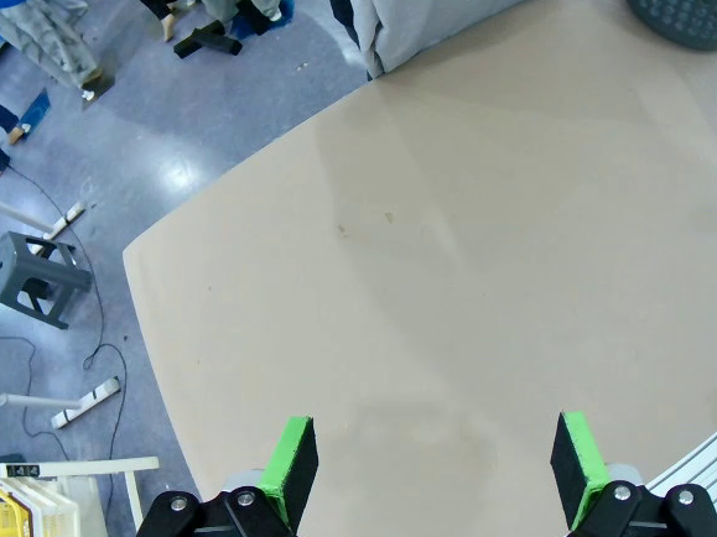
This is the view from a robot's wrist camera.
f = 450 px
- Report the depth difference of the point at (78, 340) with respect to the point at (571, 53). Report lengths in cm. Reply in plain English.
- The point at (78, 340) is more remote from the camera than the point at (571, 53) by 127.7 cm.
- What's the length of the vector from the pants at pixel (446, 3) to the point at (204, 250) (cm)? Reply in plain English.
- The distance of the pants at pixel (446, 3) from the point at (204, 250) is about 44.3 cm.
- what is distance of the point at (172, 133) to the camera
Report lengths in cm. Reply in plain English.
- The point at (172, 133) sits 188.6 cm from the camera.
